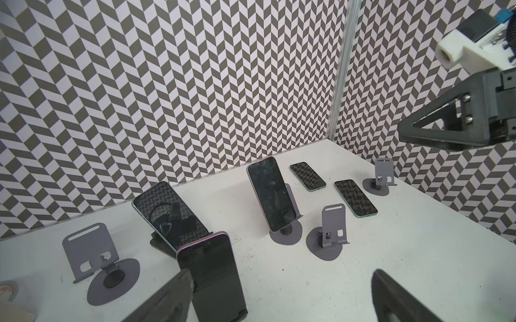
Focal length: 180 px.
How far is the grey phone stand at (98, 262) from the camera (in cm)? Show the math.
Real size ≈ 13.7 cm
Edge pixels: (76, 231), (122, 294)
Size in the image = √((122 − 76)² + (294 − 231)²) = 78 px
Depth = focal length × real size ÷ size in the image = 180 × 13.7 ÷ 78 = 31.6 cm
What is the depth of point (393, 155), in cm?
70.1
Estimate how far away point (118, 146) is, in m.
0.490
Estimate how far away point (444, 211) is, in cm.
53.4
